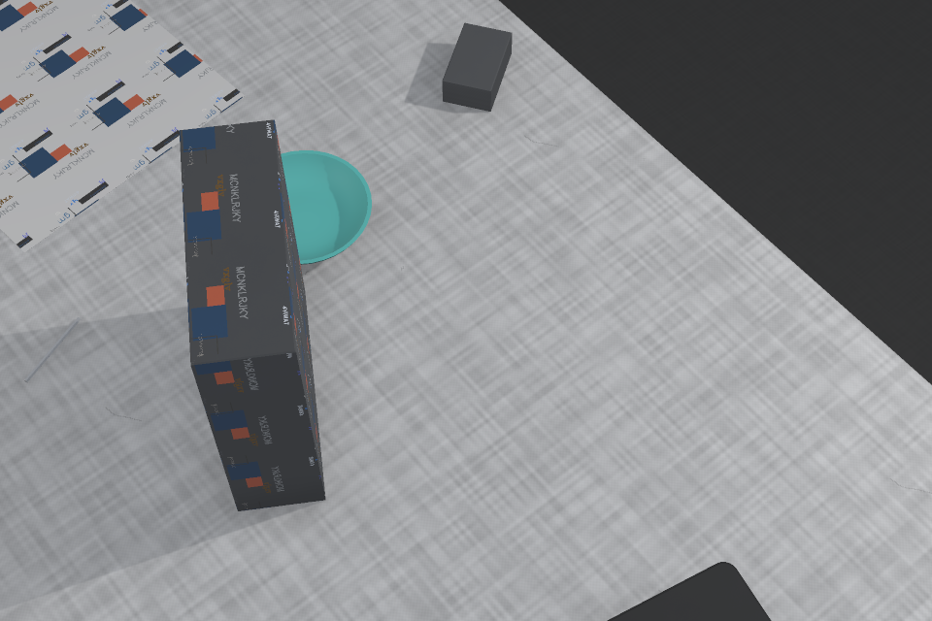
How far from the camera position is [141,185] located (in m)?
1.113

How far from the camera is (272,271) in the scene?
841 mm

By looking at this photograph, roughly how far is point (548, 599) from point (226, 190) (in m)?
0.324

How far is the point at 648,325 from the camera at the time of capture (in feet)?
3.430

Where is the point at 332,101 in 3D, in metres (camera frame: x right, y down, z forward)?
(-0.104, -0.163, 1.156)

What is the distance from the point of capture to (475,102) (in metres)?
1.145

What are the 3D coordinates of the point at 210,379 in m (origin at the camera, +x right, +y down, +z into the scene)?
(-0.142, 0.039, 0.825)

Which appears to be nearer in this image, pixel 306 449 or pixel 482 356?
pixel 306 449

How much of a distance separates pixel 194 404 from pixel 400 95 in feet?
1.000

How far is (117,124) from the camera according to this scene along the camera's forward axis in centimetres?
114.5

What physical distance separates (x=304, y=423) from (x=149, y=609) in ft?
0.552

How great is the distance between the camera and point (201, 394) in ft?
2.746

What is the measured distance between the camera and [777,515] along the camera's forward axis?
967mm

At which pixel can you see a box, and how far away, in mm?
(477, 67), 1140 mm

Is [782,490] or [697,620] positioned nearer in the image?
[697,620]

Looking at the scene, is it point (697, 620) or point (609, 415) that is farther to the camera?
point (609, 415)

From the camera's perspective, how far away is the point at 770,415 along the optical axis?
1007mm

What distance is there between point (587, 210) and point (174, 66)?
0.351 metres
